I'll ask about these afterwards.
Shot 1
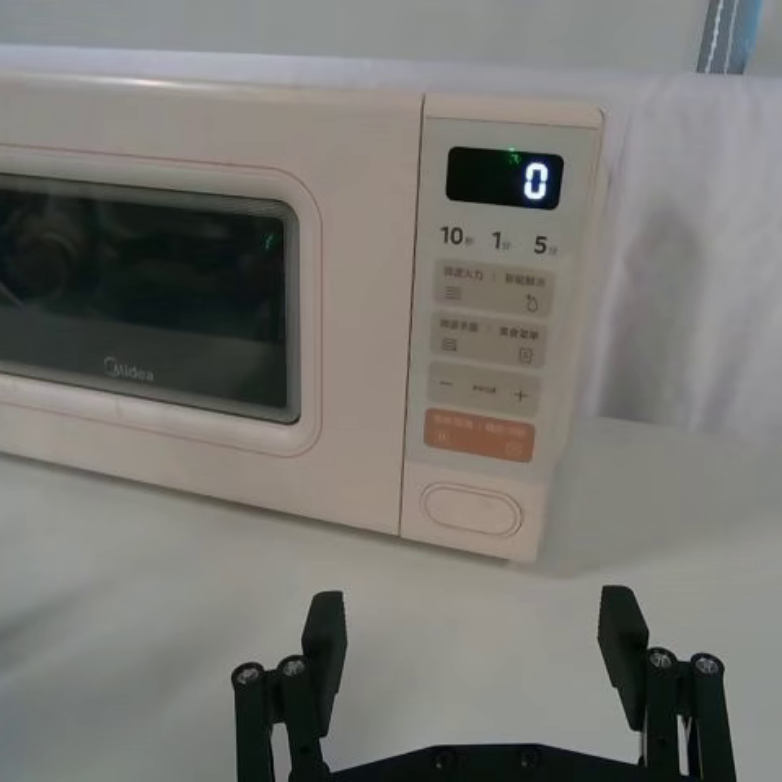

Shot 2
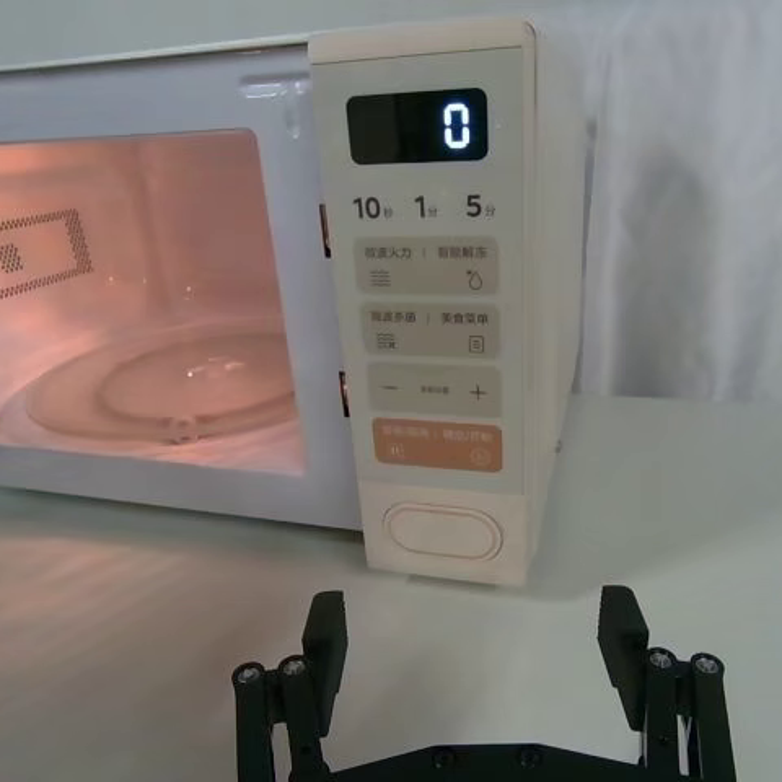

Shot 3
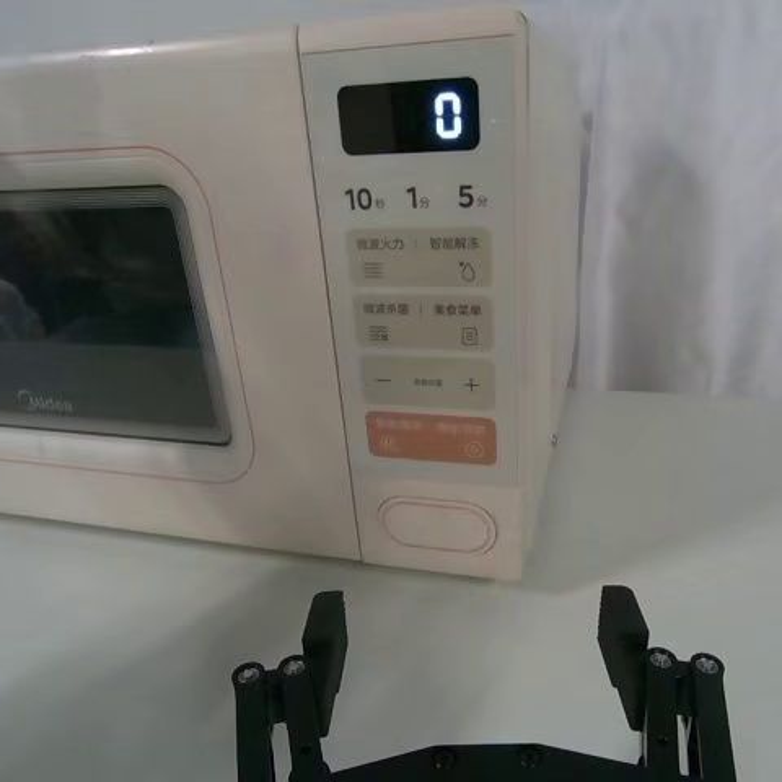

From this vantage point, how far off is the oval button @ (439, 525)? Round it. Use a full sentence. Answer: From where the picture was taken, the oval button @ (439, 525) is about 0.30 metres away.
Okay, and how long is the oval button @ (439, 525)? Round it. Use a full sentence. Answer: The estimate for the length of the oval button @ (439, 525) is 0.06 metres.
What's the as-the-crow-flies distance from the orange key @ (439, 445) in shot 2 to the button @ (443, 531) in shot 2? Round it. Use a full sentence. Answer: distance from the orange key @ (439, 445) in shot 2 to the button @ (443, 531) in shot 2 is roughly 0.05 metres
